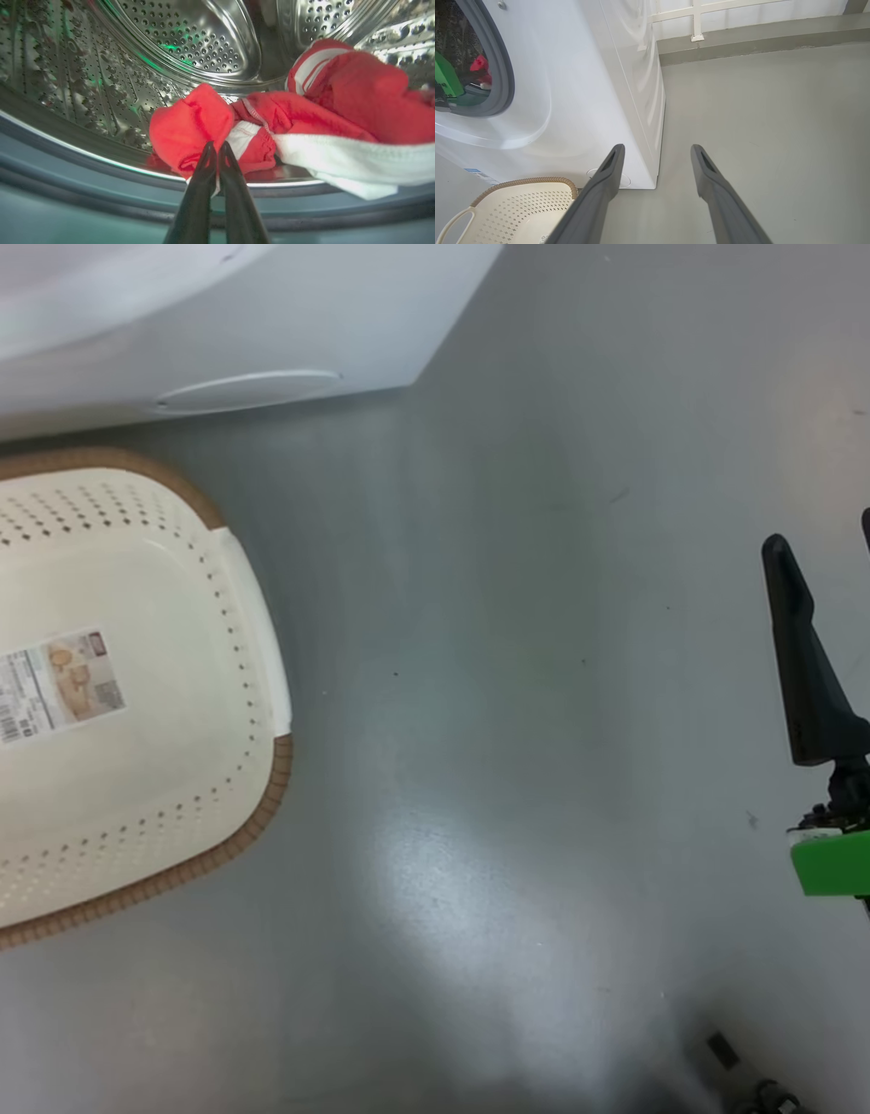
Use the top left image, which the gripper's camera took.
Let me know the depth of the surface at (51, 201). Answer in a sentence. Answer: The picture puts the surface at (51, 201) at a depth of 101 millimetres.
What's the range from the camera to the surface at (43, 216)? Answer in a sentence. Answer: Looking through the camera, the surface at (43, 216) is about 96 millimetres away.
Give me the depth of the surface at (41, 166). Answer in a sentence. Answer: The camera is separated from the surface at (41, 166) by 104 millimetres.
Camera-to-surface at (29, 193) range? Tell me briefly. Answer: The depth at the surface at (29, 193) is 97 millimetres.
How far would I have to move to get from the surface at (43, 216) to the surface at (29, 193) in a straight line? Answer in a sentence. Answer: The surface at (43, 216) and the surface at (29, 193) sit about 17 millimetres from each other.
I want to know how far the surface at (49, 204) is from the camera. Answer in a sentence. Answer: Measured from the camera, the surface at (49, 204) is 100 millimetres away.
